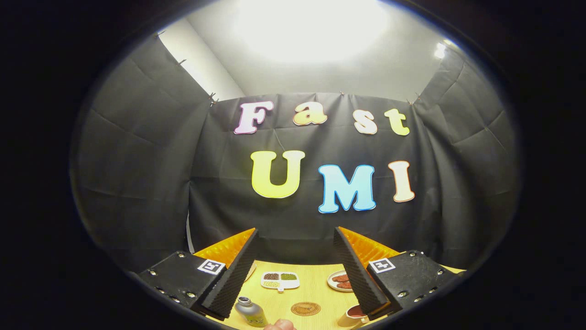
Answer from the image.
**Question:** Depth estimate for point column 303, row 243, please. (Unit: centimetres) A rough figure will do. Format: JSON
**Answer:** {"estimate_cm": 69}

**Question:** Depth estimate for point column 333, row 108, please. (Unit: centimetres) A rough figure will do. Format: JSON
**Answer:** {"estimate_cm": 98}

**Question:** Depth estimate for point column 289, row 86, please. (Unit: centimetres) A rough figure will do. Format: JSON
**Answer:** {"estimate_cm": 207}

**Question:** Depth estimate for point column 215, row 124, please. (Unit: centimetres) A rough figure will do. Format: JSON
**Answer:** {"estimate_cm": 95}

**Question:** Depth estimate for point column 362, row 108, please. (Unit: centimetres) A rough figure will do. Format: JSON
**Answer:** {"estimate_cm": 99}

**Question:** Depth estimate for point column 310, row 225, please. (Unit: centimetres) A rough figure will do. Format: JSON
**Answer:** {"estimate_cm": 73}

